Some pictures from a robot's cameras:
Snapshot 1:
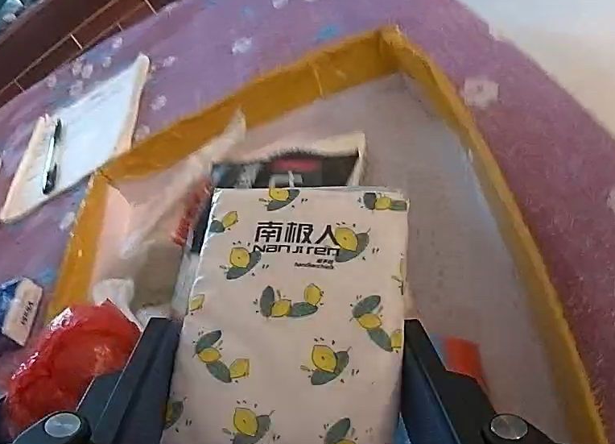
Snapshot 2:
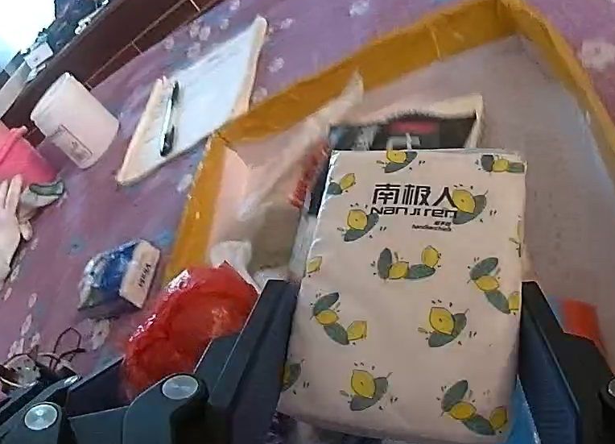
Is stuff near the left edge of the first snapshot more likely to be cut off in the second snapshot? No
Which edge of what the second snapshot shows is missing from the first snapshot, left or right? Left
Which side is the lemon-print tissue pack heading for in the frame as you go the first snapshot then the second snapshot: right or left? Right
